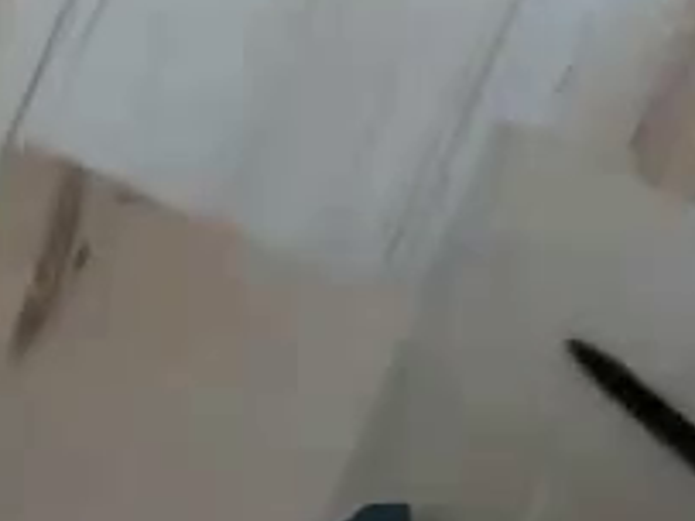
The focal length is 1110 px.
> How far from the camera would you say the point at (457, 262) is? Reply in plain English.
The depth is 100 millimetres.
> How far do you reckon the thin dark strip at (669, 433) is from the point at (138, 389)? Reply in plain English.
Just about 48 millimetres.
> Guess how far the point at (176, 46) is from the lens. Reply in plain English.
The camera is 104 millimetres from the point at (176, 46).
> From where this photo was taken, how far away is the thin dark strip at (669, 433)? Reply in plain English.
I'd estimate 97 millimetres.
